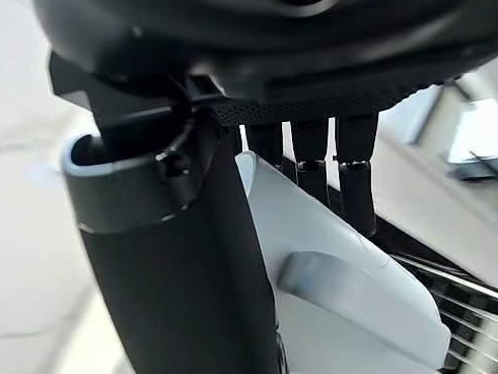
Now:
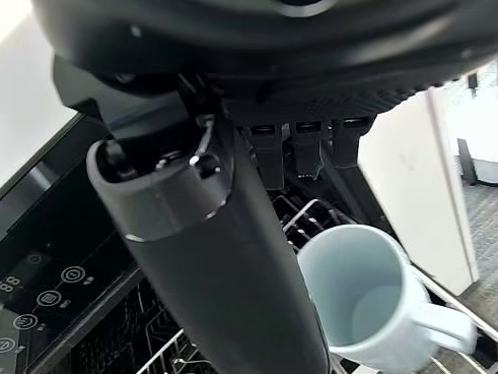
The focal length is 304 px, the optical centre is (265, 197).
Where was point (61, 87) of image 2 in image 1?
on the gripper
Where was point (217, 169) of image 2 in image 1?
moved
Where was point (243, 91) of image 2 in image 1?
on the gripper
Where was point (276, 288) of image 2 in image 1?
on the gripper
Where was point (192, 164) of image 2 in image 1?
moved
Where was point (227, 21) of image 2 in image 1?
on the gripper
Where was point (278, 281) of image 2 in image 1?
on the gripper
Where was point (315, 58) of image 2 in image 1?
on the gripper
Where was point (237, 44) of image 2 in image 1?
on the gripper
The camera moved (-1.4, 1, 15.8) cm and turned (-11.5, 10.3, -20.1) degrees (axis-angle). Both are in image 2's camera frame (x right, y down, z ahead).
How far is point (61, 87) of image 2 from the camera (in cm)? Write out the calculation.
Same point in image 1: it moves with the camera, so can't triangulate
Depth ≈ 5.8 cm
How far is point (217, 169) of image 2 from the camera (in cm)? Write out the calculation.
Same point in image 1: it moved, so can't triangulate
Depth ≈ 5.5 cm
